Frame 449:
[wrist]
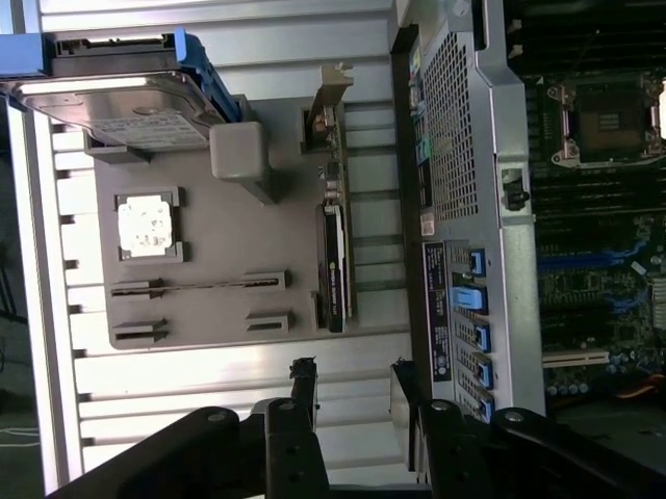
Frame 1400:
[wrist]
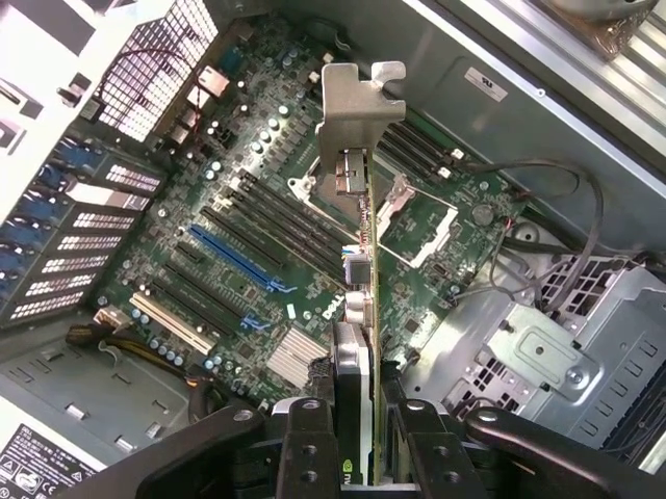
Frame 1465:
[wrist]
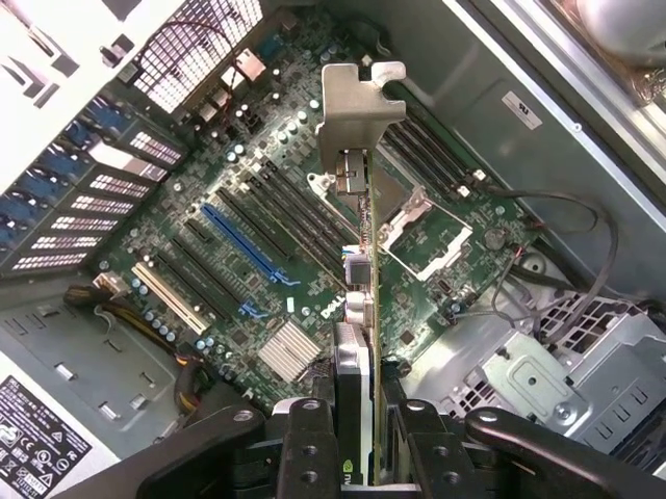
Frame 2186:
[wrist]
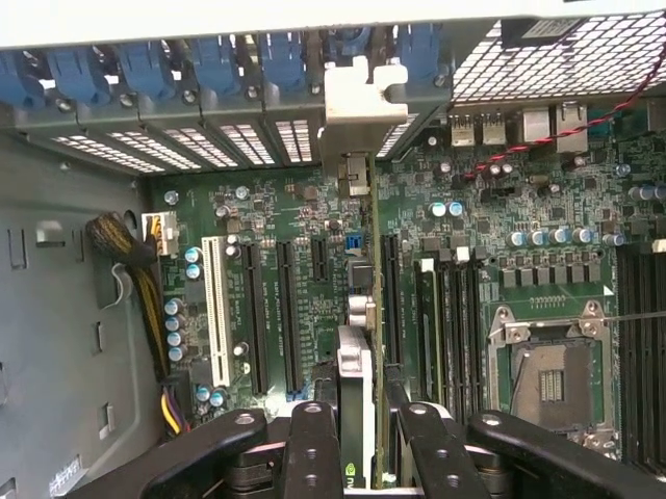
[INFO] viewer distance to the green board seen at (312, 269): 24 centimeters.
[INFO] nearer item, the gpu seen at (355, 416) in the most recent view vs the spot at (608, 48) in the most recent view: The gpu seen at (355, 416) in the most recent view.
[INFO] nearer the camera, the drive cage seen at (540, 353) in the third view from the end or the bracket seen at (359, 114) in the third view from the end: The bracket.
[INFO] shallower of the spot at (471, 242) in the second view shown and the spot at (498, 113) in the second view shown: The spot at (498, 113) in the second view shown.
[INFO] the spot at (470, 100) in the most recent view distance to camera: 20 centimeters.
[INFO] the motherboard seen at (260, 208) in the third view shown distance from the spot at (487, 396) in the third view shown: 27 centimeters.
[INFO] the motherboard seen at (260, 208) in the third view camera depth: 38 centimeters.
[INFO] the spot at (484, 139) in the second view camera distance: 34 centimeters.
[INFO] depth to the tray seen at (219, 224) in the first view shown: 35 centimeters.
